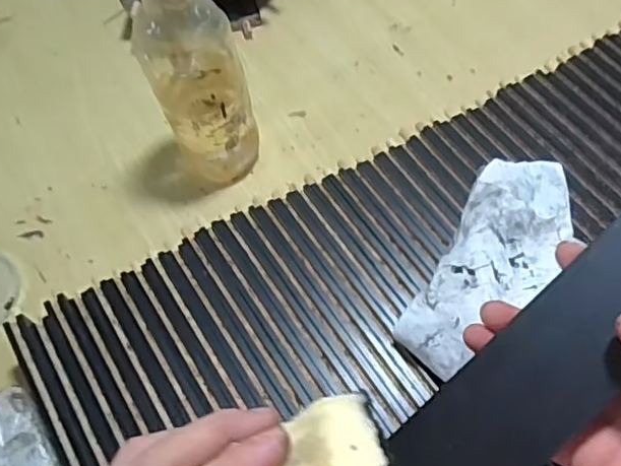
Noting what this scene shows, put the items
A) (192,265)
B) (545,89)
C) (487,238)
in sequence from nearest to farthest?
(487,238) < (192,265) < (545,89)

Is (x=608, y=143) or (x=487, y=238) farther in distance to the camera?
(x=608, y=143)

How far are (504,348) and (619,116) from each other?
1.031 ft

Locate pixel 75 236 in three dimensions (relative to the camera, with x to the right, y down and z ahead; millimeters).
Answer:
(-207, 3, 551)

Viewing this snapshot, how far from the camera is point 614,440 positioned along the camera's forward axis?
27.2cm

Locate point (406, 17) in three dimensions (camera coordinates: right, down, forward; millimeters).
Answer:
(103, -229, 657)

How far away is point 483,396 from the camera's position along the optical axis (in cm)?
27.9

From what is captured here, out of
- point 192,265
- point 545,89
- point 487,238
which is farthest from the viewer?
point 545,89

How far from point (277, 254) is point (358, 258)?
6.1cm

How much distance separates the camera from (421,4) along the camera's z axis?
0.67 metres

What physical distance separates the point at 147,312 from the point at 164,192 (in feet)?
0.50

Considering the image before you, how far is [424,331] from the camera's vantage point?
39.5 centimetres

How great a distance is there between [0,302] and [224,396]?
226 millimetres

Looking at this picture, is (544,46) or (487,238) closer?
(487,238)

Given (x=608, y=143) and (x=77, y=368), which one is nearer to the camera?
(x=77, y=368)

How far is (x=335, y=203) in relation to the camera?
1.579 ft

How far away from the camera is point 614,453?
0.27m

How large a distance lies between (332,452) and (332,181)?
0.30 meters

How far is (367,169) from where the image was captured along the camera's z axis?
496mm

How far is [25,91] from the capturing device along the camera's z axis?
2.103ft

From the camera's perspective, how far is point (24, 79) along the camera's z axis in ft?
2.13

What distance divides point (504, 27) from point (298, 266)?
0.37m

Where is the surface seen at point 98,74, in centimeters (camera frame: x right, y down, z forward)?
(-21.8, -16.2, 64.8)
